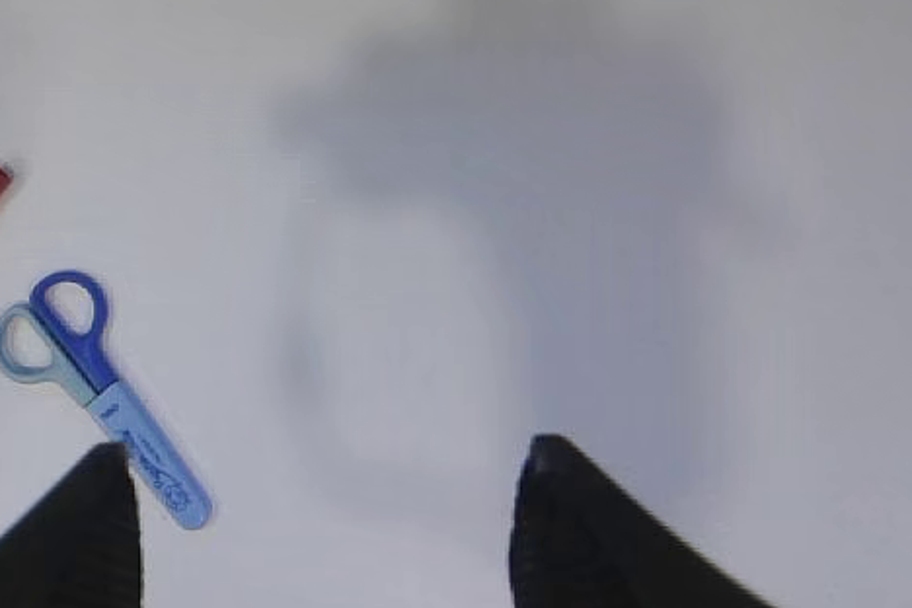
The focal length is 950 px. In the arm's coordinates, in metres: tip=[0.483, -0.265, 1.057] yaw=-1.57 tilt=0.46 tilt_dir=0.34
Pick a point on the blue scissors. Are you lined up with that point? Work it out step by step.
Blue scissors: at (102, 396)
Where the gripper would land: (418, 332)
Gap right in the image ≈ -0.130 m
Gap up in the image ≈ -0.025 m
Image right, in the arm's axes = (cos(yaw), sin(yaw)) = (cos(-1.57), sin(-1.57)) = (0.001, -1.000)
Image up, in the arm's axes = (-sin(yaw), cos(yaw)) = (1.000, 0.001)
Move = gap right × image right + gap up × image up = -0.130 × (0.001, -1.000) + (-0.025) × (1.000, 0.001) = (-0.025, 0.130) m
Goal = tip + move = (0.483, -0.265) + (-0.025, 0.130) = (0.458, -0.135) m
Distance to move = √((-0.025)² + 0.130²) = 0.132 m
Lined up (within 0.02 m)? 0.132 ≥ 0.02, so no
